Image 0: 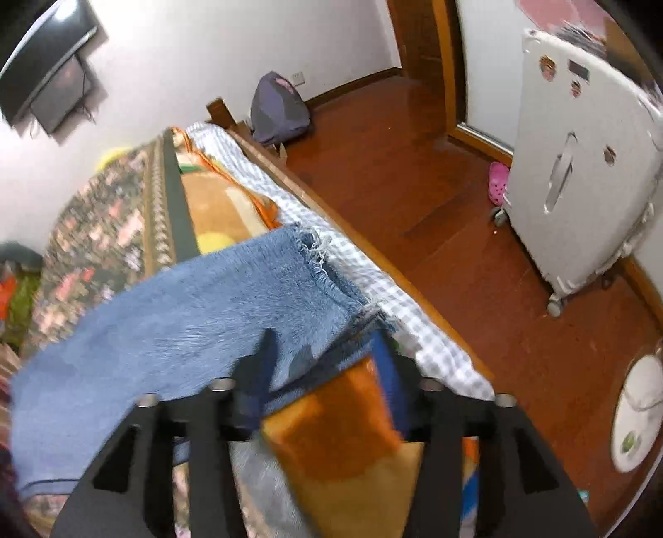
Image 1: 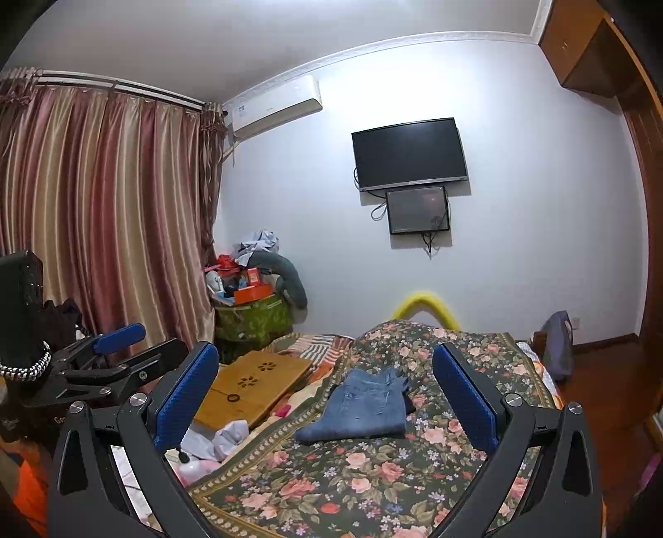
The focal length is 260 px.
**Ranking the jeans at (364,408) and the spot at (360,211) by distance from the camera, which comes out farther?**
the spot at (360,211)

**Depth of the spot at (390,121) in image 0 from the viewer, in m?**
1.127 metres

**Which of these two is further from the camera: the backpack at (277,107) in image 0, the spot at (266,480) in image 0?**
the backpack at (277,107) in image 0

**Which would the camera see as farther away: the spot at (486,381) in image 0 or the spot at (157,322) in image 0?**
the spot at (486,381) in image 0

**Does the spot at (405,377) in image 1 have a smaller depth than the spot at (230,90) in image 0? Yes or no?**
yes

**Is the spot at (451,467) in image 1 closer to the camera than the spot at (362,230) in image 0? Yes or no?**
yes

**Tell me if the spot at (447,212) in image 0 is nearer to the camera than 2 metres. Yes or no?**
yes

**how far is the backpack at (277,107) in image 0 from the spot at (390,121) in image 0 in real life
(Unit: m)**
0.604 metres

